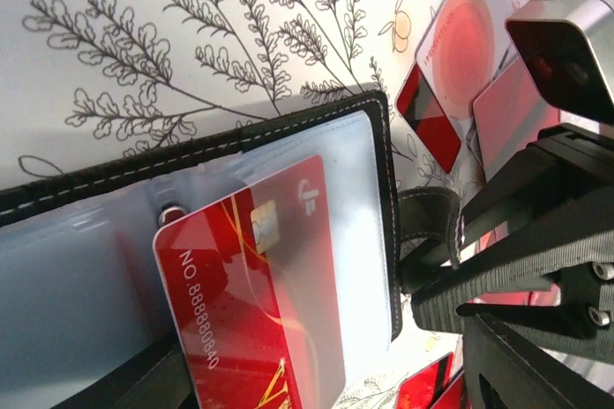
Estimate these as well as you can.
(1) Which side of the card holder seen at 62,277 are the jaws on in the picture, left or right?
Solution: right
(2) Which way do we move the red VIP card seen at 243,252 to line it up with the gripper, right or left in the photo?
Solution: right
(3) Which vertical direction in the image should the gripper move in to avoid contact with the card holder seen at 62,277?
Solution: down
